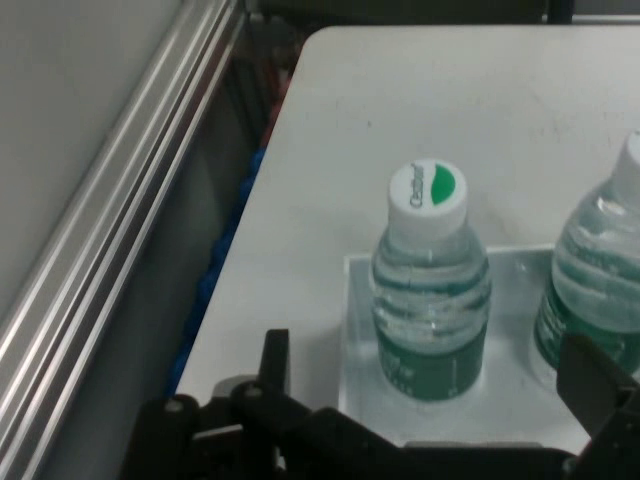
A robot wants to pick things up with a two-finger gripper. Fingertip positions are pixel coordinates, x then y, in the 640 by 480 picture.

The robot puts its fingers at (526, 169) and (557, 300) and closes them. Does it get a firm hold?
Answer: No

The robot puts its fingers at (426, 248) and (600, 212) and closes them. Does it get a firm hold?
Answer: No

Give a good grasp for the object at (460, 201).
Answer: [[361, 248], [494, 243]]

